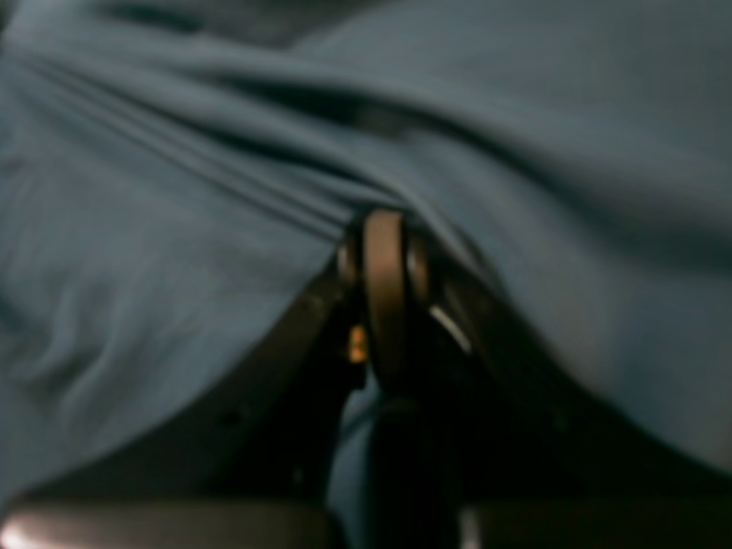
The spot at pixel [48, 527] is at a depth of 4 cm.
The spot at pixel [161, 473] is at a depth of 5 cm.
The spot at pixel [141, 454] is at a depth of 5 cm.
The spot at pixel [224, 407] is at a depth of 6 cm.
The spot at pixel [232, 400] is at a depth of 6 cm.
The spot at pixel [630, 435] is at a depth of 5 cm.
